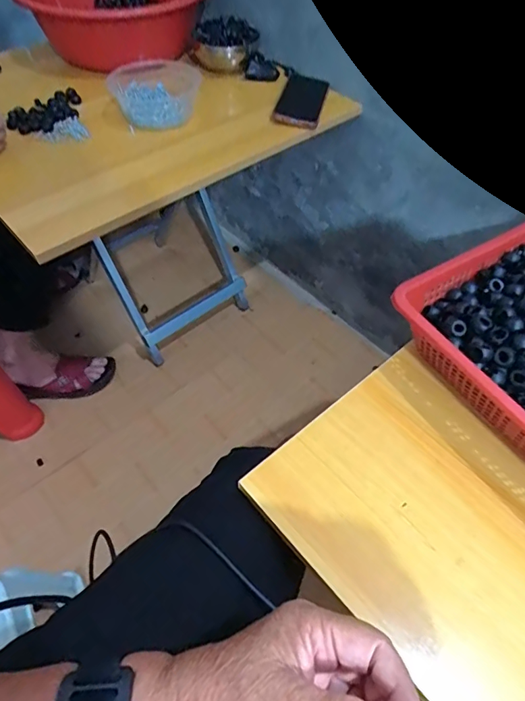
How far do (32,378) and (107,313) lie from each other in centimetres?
35.0

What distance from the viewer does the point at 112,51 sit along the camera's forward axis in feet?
2.954

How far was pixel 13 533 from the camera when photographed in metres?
0.830

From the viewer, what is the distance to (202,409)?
1.002 meters

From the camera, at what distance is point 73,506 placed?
86.5cm

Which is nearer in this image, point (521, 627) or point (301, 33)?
point (521, 627)

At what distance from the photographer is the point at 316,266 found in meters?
1.163

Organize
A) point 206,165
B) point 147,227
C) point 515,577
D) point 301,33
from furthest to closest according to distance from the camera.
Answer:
point 147,227 → point 301,33 → point 206,165 → point 515,577

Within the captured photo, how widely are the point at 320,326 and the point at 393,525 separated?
0.813 metres

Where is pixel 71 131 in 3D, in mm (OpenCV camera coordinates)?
(-309, -354, 737)

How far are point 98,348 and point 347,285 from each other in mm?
655

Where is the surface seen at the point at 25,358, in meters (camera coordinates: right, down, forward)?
(-0.463, 0.016, 0.890)

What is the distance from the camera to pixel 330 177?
0.962 meters

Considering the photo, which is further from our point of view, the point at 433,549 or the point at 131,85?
the point at 131,85

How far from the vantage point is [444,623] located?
1.059 ft

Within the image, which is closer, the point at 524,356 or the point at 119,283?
the point at 524,356

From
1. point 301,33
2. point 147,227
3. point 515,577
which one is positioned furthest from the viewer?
point 147,227

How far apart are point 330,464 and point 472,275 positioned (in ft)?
0.795

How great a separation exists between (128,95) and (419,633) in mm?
849

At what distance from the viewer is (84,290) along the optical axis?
121.2 cm

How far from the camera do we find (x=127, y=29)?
0.851m

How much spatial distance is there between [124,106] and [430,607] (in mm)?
801

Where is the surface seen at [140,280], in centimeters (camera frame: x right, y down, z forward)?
(-32.8, -18.8, 122.9)
